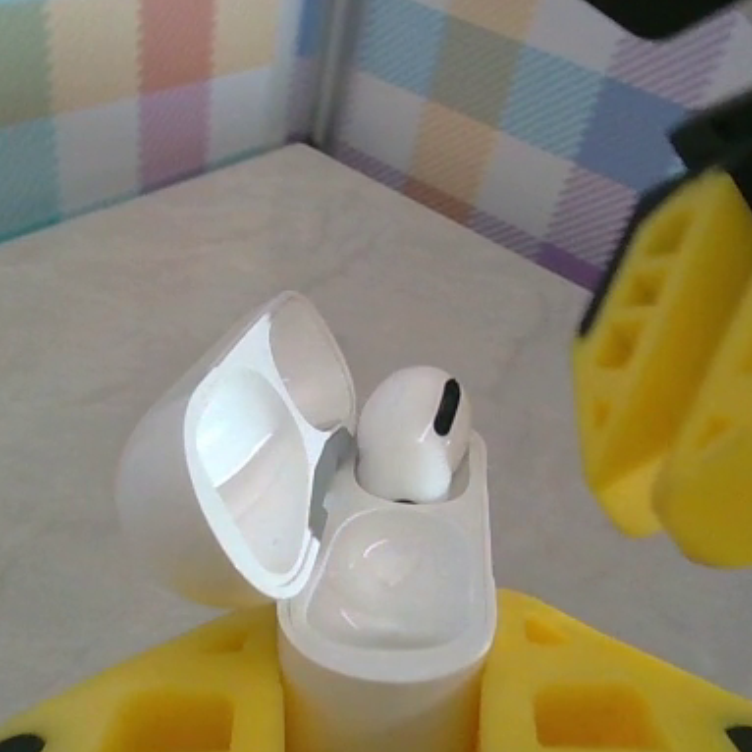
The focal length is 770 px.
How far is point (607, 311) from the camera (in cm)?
14.4
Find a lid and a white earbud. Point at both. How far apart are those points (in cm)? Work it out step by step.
Lid: pixel (230, 462), depth ≈ 7.8 cm
White earbud: pixel (417, 417), depth ≈ 9.9 cm
Offset in the image plane ≈ 2.0 cm
Depth offset = 9.9 − 7.8 = 2.1 cm
Total distance = √(offset in the image plane² + depth offset²) = √(2.0² + 2.1²) = 2.9 cm
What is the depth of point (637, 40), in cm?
68.0
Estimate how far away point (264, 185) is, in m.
0.750
